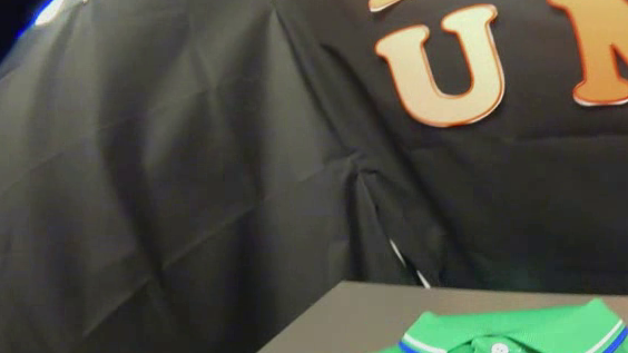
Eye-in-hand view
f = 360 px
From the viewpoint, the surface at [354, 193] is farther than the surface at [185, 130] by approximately 20.1cm.
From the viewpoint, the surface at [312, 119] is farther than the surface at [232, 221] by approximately 16.3cm.
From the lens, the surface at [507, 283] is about 84.3cm away.
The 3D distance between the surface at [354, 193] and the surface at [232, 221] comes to 36.7cm.
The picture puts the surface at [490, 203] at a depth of 80.7cm.
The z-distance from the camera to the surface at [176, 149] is 81.9cm.
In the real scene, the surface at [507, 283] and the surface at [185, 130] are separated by 98.1cm, point to point.
